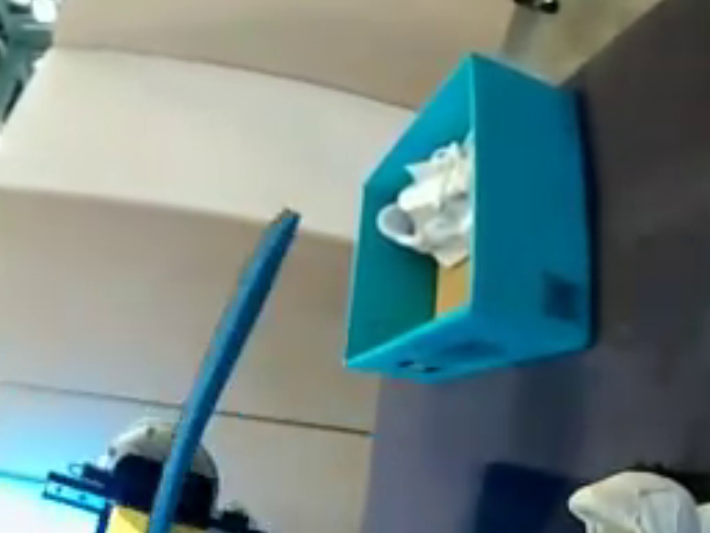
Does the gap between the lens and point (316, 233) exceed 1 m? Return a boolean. True
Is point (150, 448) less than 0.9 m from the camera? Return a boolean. True
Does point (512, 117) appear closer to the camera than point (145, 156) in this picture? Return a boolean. True
